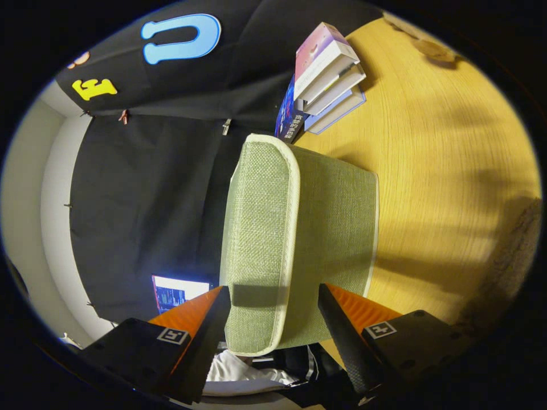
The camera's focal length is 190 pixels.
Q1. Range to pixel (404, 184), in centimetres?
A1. 17.0 cm

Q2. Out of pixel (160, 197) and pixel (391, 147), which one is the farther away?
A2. pixel (160, 197)

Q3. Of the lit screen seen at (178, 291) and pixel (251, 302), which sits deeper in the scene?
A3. the lit screen seen at (178, 291)

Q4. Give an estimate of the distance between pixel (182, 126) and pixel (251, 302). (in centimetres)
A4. 113.9 cm

